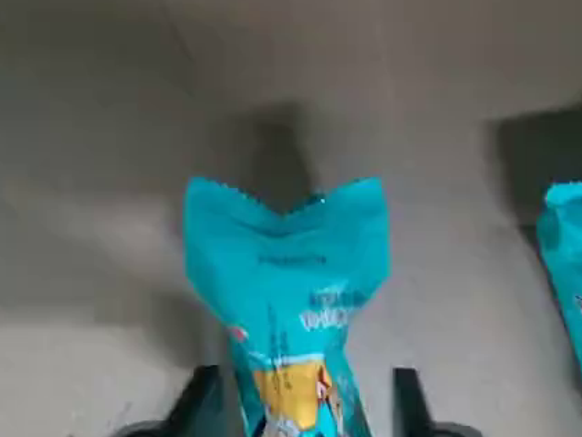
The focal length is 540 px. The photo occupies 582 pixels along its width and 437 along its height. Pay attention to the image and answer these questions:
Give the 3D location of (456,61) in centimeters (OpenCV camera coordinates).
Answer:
(5.7, -5.4, 17.8)

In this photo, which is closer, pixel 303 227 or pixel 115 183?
pixel 303 227

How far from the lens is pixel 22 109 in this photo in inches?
5.86

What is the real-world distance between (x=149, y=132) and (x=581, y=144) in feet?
0.52

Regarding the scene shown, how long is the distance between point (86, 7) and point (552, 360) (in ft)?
0.69

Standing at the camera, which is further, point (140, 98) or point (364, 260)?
point (140, 98)

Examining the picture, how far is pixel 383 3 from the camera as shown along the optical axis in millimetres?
168

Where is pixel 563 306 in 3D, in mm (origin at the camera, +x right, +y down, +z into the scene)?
(106, 34, 200)

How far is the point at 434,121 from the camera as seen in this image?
7.09 inches

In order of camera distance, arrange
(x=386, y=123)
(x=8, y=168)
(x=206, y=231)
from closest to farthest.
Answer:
(x=206, y=231) → (x=8, y=168) → (x=386, y=123)

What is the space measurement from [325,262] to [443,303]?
82mm

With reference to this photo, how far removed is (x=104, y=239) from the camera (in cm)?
16.0

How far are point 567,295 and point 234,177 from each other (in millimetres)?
130

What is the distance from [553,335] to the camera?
0.21 meters

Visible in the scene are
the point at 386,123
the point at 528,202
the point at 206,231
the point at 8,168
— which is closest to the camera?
the point at 206,231

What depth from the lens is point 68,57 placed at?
14.9cm

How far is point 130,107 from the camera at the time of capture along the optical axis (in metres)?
0.15

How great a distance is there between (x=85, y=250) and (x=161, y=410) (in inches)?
2.20

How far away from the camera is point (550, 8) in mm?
184

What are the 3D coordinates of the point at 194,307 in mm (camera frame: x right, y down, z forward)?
(-30, 28, 170)

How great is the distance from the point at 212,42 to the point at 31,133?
5.6 cm

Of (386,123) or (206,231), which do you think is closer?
(206,231)

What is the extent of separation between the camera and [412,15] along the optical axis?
17.2cm
